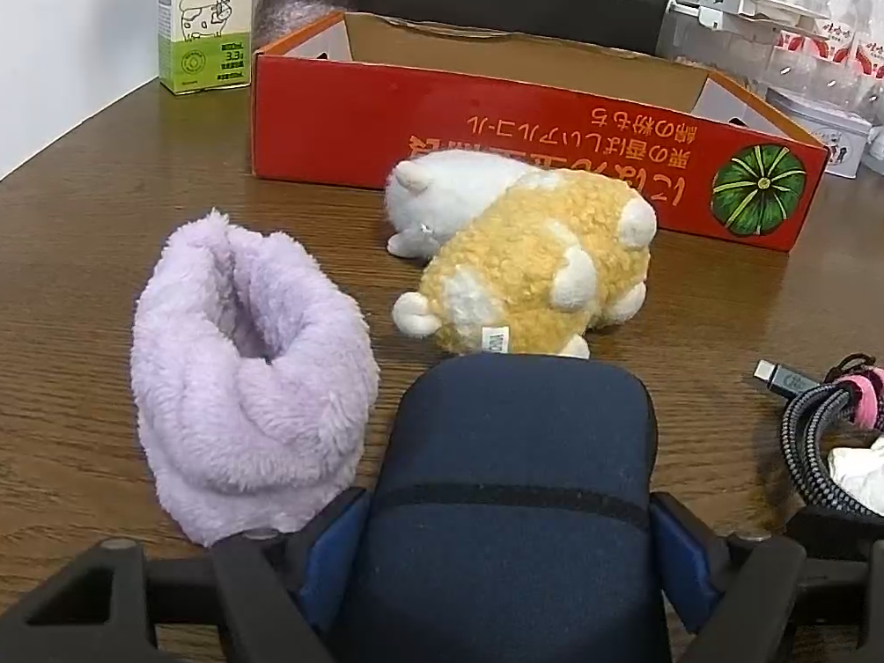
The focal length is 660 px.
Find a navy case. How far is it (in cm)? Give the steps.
Position in the image: (513, 481)
Opposite edges: (366, 521), (650, 526)
Apparent size = sqrt((650 - 366)^2 + (526 - 521)^2) = 284 px
True size ≈ 5.9 cm
Distance from the camera = focal length * true size / apparent size = 660 * 5.9 / 284 = 13.7 cm
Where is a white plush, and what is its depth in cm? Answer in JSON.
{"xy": [443, 190], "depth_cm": 25.7}
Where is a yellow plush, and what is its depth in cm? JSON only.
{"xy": [540, 278], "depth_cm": 19.8}
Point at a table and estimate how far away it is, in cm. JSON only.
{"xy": [29, 375], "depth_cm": 18.6}
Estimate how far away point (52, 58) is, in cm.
58.0
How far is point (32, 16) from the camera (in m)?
0.55
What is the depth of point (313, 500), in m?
0.14
